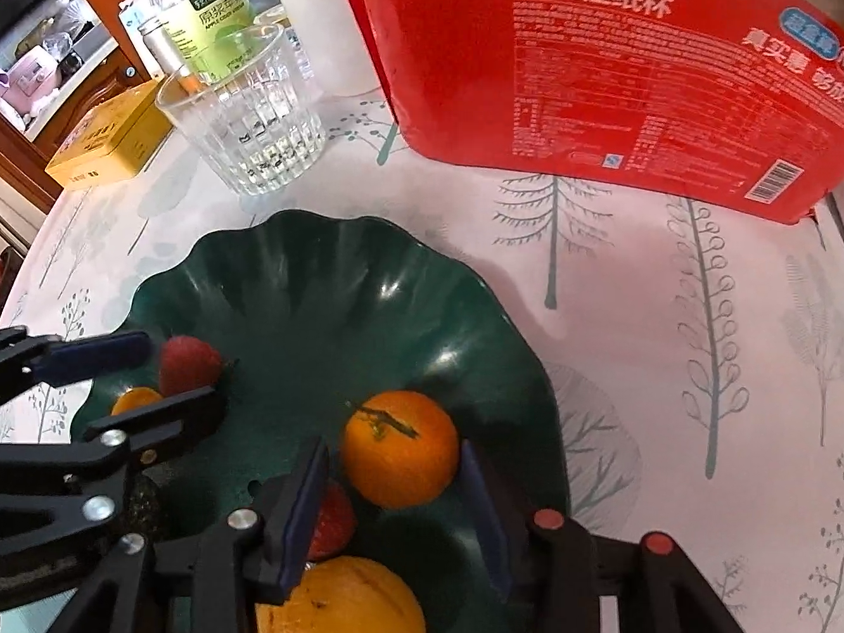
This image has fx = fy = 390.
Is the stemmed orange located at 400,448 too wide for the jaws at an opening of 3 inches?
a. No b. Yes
a
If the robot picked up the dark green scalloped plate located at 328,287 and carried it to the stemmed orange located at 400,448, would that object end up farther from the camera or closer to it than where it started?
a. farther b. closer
b
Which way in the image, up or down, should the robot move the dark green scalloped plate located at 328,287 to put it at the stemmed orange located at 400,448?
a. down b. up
a
